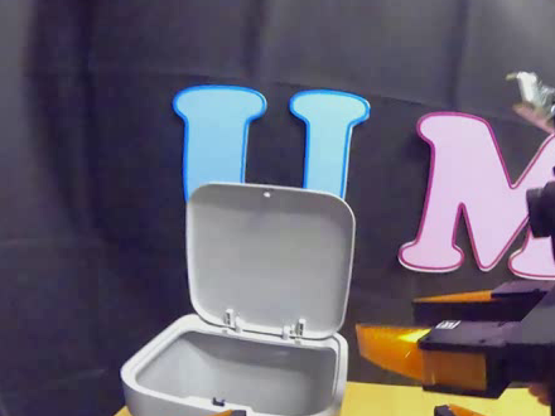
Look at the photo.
Input: How far back from the lens is the point at [300, 85]?
Output: 0.672 metres
Input: the point at [410, 223] vs the point at [172, 275], which is further away
Output: The point at [172, 275]
Input: From the camera, how far is the point at [97, 154]?
Output: 0.779 metres
Input: For this image, determine the depth of the point at [192, 262].
Output: 0.519 metres
Input: Distance between the point at [172, 275] and the point at [192, 262] please
Output: 0.299 metres
Input: Camera distance of the point at [384, 77]?
Output: 0.640 metres
Input: Give me the range from the camera to the point at [168, 122].
Output: 0.733 metres
